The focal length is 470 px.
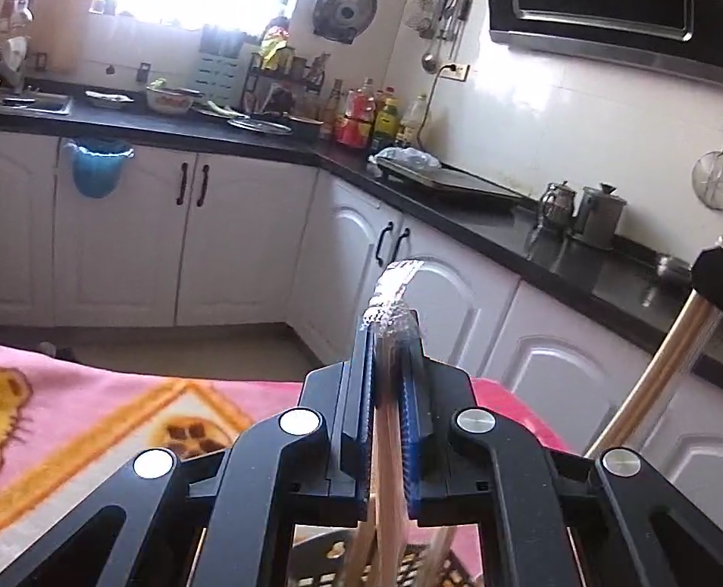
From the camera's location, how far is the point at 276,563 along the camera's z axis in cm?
5.9

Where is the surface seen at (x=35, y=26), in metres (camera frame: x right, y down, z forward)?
(-1.153, -0.857, 1.121)

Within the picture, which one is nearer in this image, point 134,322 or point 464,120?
point 134,322

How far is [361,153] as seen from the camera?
1.63m

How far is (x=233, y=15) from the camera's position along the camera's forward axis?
160.2cm

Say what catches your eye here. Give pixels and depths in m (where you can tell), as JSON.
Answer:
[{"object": "black counter", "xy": [455, 202]}, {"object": "clear plastic sleeve", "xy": [389, 505]}, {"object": "pink cartoon blanket", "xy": [23, 467], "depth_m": 0.346}]

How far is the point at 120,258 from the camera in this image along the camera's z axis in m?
1.25

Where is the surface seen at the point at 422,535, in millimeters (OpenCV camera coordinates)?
(40, 171, 293)

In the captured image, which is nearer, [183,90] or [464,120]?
[183,90]

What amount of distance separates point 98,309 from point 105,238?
242 mm

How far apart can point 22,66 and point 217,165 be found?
769 millimetres

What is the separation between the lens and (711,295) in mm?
134

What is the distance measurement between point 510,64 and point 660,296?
1.07 m

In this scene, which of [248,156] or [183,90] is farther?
[183,90]

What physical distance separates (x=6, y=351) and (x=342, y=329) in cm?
105.3

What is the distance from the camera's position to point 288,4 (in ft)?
5.48

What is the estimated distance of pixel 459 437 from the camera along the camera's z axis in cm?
8.0

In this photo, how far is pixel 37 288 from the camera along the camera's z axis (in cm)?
113.4
